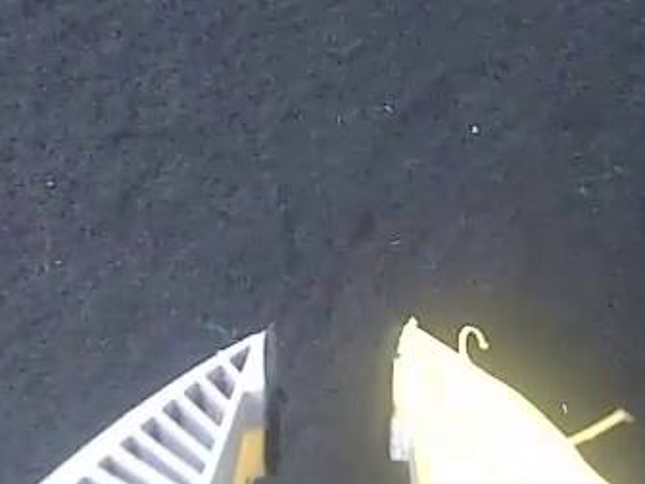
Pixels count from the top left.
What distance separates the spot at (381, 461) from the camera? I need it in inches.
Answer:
Roughly 6.4 in
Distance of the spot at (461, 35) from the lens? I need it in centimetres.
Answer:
Roughly 19.8 cm
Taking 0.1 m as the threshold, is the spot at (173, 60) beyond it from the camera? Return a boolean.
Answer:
True
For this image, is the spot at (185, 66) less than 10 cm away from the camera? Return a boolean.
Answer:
False
